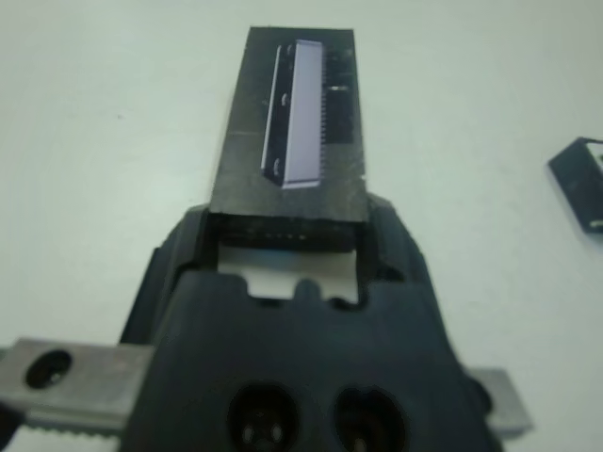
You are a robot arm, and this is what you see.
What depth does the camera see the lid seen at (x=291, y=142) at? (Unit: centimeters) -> The depth is 10.1 cm.
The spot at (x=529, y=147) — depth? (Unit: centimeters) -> That's 15.8 cm.
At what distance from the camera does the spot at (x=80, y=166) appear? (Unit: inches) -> The camera is 4.6 in from the spot at (x=80, y=166).
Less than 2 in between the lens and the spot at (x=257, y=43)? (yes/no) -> No.
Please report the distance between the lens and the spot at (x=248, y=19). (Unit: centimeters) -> It's about 18.9 cm away.
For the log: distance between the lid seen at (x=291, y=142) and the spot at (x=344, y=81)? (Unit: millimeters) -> The distance is about 39 mm.
